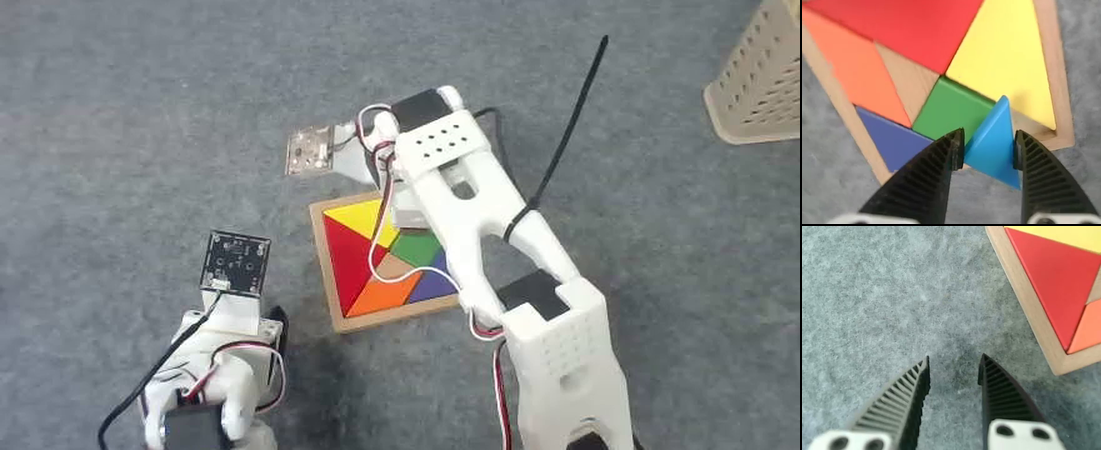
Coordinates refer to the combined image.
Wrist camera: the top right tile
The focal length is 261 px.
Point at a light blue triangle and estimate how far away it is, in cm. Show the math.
Position in the image: (992, 144)
Edge pixels: (965, 149), (1013, 142)
Size in pixels = √((1013 - 965)² + (149 - 142)²) = 49 px
Real size ≈ 2.2 cm
Distance = focal length · real size / size in pixels = 261 · 2.2 / 49 = 11.7 cm
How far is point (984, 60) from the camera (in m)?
0.135
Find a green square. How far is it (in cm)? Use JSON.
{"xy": [949, 114], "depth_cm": 14.7}
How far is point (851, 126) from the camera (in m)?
0.153
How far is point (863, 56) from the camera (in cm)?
13.0
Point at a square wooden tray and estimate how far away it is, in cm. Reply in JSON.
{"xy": [1056, 79], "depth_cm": 14.5}
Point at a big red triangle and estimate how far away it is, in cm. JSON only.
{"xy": [917, 10], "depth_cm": 12.0}
